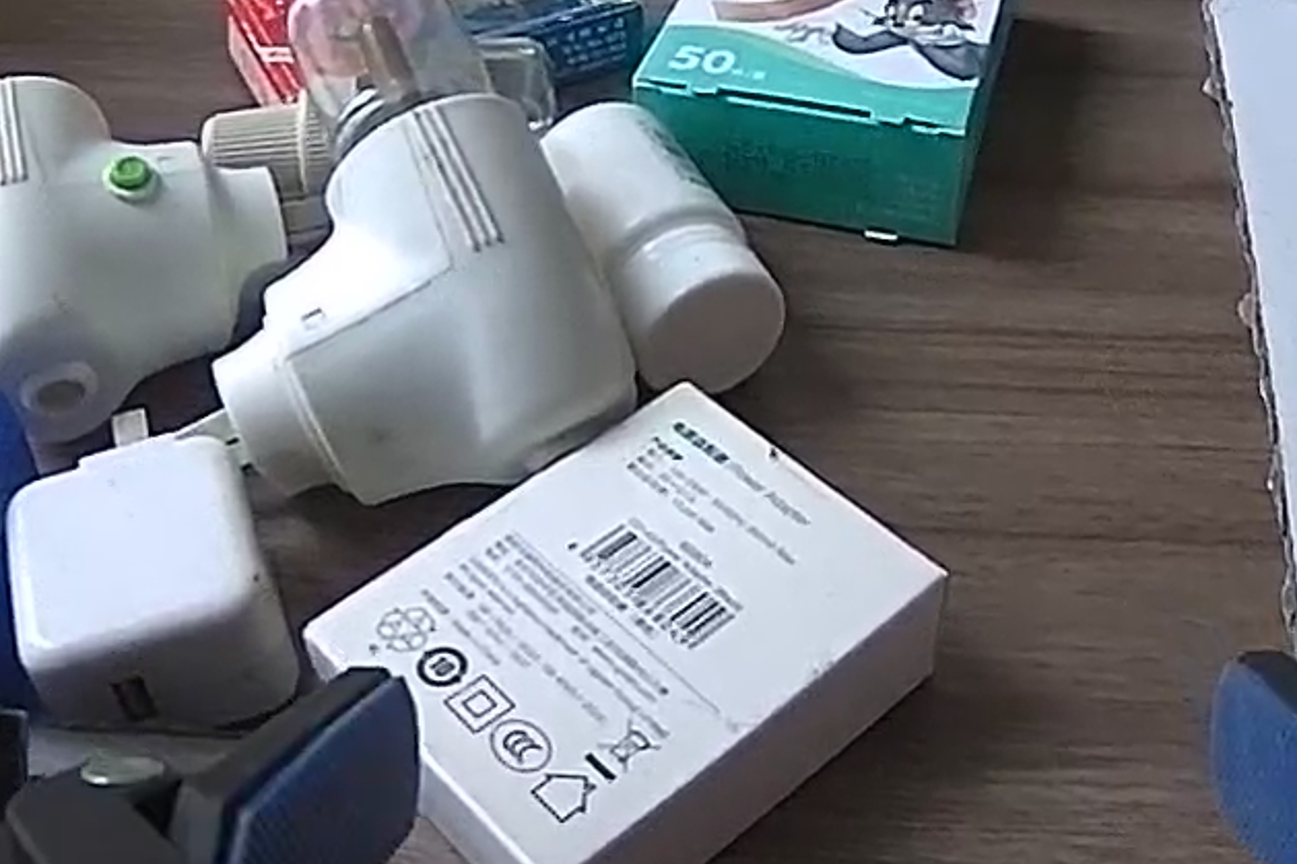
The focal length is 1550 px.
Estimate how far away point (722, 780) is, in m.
0.200
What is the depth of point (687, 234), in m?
0.273
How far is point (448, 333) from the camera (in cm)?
23.7
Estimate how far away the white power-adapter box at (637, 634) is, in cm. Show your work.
Physical span ≈ 6.1 cm
Edges: (518, 489), (776, 803)
Span in pixels = sqrt((776 - 518)^2 + (803 - 489)^2) = 406 px
Distance from the camera = focal length * physical span / span in pixels = 1550 * 6.1 / 406 = 23.3 cm
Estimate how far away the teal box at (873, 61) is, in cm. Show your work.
Physical span ≈ 7.2 cm
Edges: (662, 25), (995, 82)
Span in pixels = sqrt((995 - 662)^2 + (82 - 25)^2) = 338 px
Distance from the camera = focal length * physical span / span in pixels = 1550 * 7.2 / 338 = 33.0 cm
